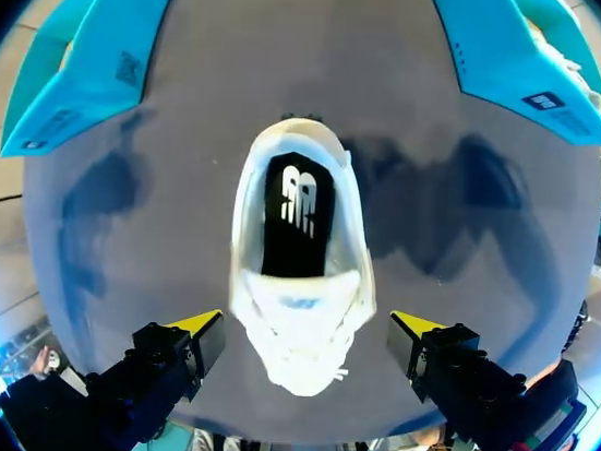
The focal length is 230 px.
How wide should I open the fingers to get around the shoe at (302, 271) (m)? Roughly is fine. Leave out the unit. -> 0.09
